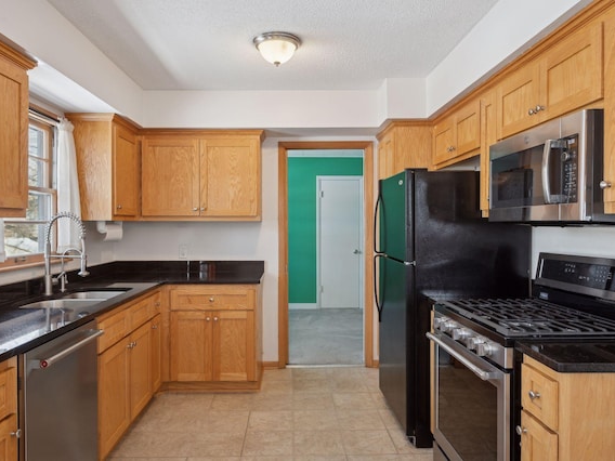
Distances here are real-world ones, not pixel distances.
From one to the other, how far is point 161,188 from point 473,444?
283 centimetres

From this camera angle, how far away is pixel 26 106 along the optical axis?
6.26 feet

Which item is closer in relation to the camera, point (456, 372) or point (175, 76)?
point (456, 372)

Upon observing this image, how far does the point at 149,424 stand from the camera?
2689 mm

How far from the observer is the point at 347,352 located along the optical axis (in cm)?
425

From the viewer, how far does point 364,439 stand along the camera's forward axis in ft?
8.31

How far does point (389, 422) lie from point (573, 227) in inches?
65.6

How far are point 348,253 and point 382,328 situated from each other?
125 inches

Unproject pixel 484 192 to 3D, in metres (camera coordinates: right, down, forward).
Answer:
(0.98, -0.21, 2.27)

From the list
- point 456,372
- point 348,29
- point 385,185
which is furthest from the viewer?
point 385,185

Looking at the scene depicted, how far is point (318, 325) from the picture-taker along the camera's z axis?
5344 millimetres

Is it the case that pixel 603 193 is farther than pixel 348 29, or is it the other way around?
pixel 348 29

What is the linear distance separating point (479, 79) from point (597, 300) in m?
1.30

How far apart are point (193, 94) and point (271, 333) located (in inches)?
87.4

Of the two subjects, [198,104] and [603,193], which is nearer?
[603,193]

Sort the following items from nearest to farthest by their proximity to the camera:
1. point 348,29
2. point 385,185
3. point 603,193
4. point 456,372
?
point 603,193 → point 456,372 → point 348,29 → point 385,185

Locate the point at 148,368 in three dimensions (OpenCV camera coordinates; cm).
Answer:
(-111, 97, 283)

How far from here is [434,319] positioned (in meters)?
2.21

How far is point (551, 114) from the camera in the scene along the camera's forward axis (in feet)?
5.83

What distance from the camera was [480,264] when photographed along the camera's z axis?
2.35 meters

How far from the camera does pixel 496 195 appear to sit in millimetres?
2117

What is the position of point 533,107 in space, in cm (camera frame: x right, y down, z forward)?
(105, -57, 192)

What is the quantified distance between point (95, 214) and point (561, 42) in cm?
296
